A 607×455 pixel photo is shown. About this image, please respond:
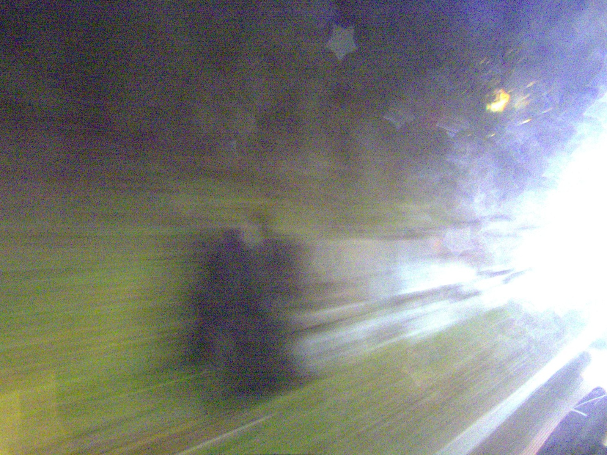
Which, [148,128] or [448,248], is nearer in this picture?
[448,248]

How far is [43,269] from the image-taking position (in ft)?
10.9

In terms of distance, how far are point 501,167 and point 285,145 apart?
11509 millimetres

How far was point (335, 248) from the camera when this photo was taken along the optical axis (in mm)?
3143

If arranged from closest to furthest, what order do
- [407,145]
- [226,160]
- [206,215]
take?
[206,215] → [226,160] → [407,145]

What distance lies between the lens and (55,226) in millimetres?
3692

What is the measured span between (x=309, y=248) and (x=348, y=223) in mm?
3526

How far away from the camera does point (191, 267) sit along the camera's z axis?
14.1 ft

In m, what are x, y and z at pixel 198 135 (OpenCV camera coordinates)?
(-1.74, -1.46, 6.14)

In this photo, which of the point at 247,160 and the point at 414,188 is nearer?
the point at 247,160

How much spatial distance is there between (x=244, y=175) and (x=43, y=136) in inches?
110

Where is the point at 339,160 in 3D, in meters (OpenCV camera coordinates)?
(0.76, -1.38, 8.10)

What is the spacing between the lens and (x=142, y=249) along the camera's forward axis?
13.5ft

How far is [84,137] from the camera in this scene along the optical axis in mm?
4842

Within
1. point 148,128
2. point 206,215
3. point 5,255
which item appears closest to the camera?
point 5,255

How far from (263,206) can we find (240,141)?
4.48 ft

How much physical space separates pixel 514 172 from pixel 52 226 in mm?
18014

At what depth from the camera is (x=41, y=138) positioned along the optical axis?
14.3 ft

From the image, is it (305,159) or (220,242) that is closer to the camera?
(220,242)

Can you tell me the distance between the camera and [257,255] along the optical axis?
12.1 ft

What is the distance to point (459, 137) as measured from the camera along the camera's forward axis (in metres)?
12.7

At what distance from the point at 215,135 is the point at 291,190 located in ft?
5.13

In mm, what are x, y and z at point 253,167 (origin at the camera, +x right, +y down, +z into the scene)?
(-878, -1010, 6482)
